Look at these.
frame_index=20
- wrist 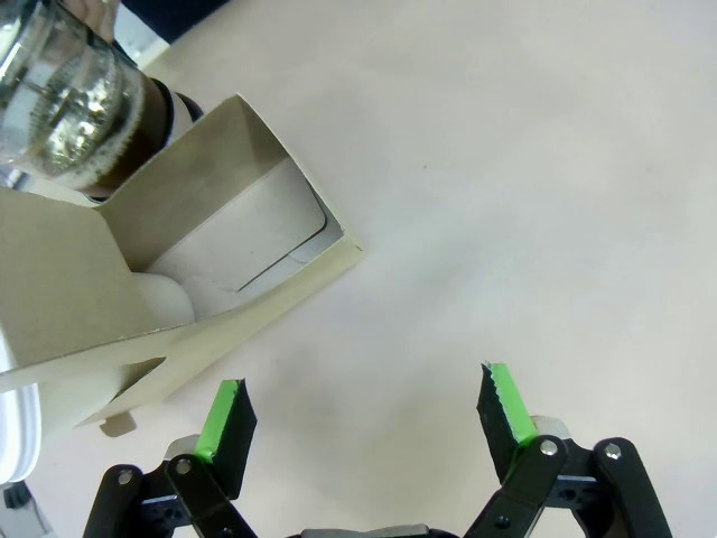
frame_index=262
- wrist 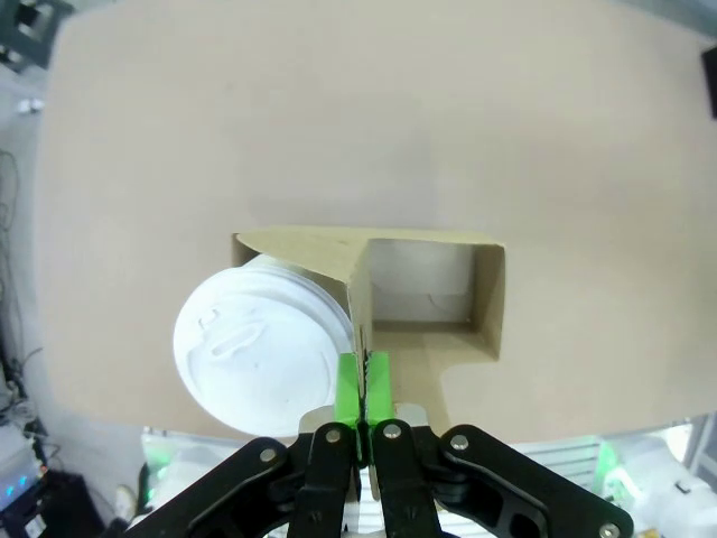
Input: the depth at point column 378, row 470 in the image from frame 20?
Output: Around 234 mm.
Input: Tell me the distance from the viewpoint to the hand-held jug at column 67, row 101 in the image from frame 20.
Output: It's roughly 151 mm from the lens.
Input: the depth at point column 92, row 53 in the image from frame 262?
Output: It's roughly 429 mm from the lens.
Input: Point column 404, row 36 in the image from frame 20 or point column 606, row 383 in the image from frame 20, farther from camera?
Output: Point column 404, row 36 in the image from frame 20 is the more distant one.
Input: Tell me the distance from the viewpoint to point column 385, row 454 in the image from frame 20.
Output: It's about 234 mm away.
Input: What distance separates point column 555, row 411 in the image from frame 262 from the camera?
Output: Approximately 458 mm.
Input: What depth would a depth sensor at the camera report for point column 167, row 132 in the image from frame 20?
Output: It's about 229 mm away.
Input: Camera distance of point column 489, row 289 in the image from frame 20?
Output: Close to 232 mm.
